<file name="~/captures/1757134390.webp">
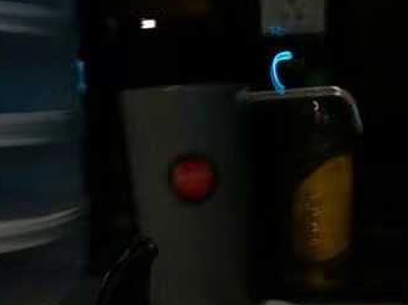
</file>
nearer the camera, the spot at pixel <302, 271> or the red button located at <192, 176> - the red button located at <192, 176>
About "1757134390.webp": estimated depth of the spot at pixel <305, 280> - 60.3 cm
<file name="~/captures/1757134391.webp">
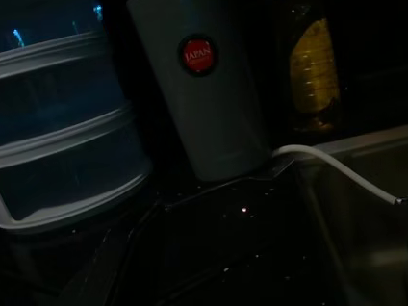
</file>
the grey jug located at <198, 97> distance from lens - 46.1 cm
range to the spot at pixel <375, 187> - 50.8 cm
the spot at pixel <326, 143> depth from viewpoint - 57.2 cm
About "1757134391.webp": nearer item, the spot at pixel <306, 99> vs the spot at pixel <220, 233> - the spot at pixel <220, 233>
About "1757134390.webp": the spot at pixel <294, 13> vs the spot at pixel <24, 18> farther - the spot at pixel <294, 13>
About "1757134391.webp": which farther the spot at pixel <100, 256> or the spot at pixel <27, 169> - the spot at pixel <27, 169>
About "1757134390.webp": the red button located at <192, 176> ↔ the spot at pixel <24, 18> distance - 23.1 cm
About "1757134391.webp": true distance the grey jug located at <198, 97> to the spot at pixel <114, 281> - 39.7 cm
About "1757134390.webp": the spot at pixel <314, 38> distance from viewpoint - 63.9 cm
